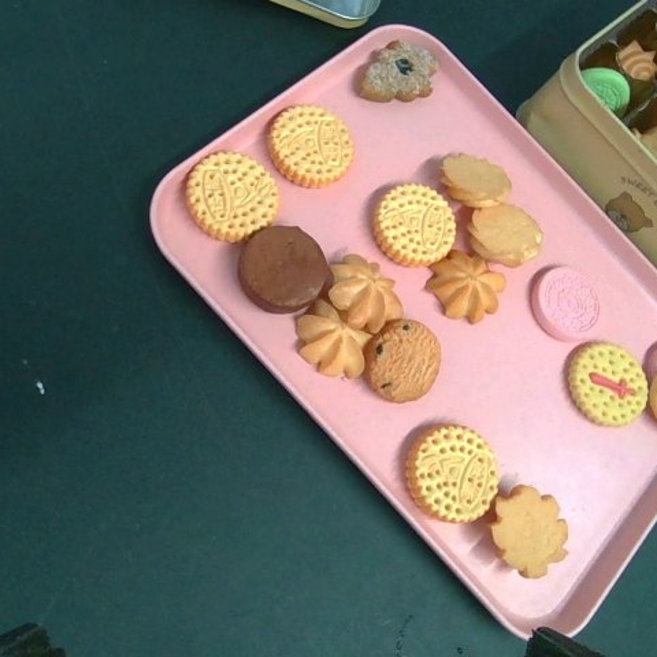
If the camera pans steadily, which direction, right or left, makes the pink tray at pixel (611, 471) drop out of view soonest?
left
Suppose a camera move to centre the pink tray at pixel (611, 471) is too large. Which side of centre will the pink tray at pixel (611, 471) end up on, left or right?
left
